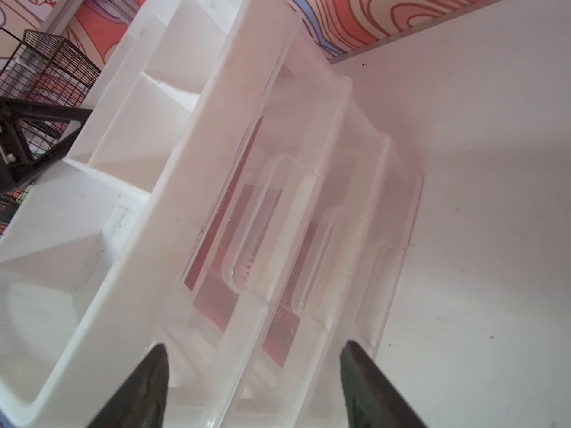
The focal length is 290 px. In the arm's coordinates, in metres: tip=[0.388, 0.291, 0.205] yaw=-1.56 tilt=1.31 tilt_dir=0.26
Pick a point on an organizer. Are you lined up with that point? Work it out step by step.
Organizer: pixel (206, 148)
Where the gripper would land if it went straight down: (447, 426)
Offset right in the picture ≈ -0.007 m
Offset up in the picture ≈ 0.080 m
Picture right, in the arm's axes = (cos(yaw), sin(yaw)) = (cos(-1.56), sin(-1.56)) = (0.011, -1.000)
Picture up, in the arm's axes = (-sin(yaw), cos(yaw)) = (1.000, 0.011)
Move = offset right × picture right + offset up × picture up = -0.007 × (0.011, -1.000) + 0.080 × (1.000, 0.011) = (0.080, 0.008) m
New position = tip + move = (0.388, 0.291) + (0.080, 0.008) = (0.468, 0.299) m
Distance to move = √(0.080² + 0.008²) = 0.080 m
Lined up (within 0.02 m)? 0.080 ≥ 0.02, so no
